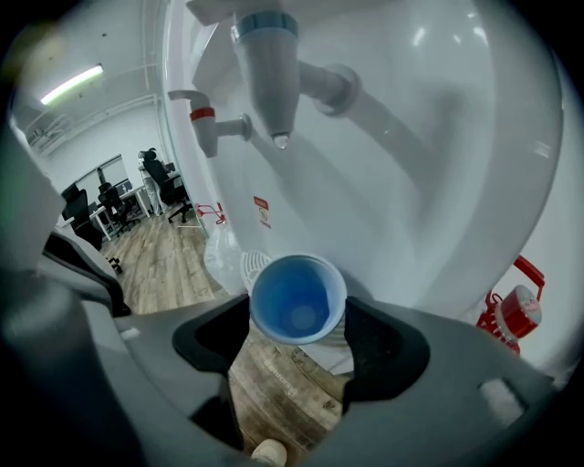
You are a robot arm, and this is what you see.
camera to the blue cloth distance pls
I don't see a blue cloth.
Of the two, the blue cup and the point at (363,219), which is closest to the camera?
That's the point at (363,219).
